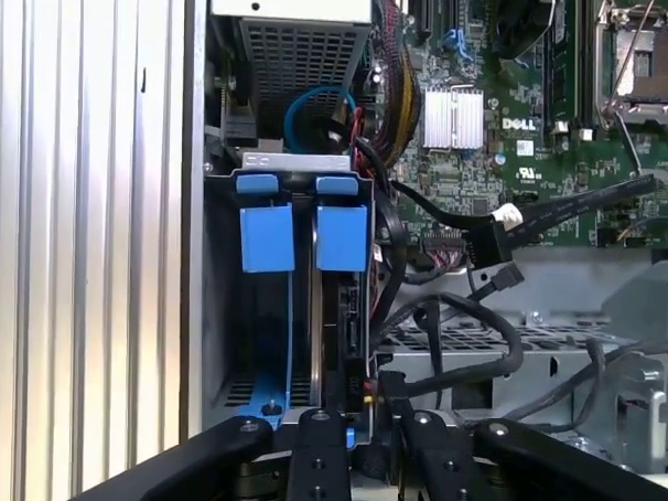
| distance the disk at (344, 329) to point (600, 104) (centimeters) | 28.9 |
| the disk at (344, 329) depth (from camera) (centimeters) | 18.3 |
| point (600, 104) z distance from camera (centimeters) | 33.4 |
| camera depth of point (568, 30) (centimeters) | 31.0 |
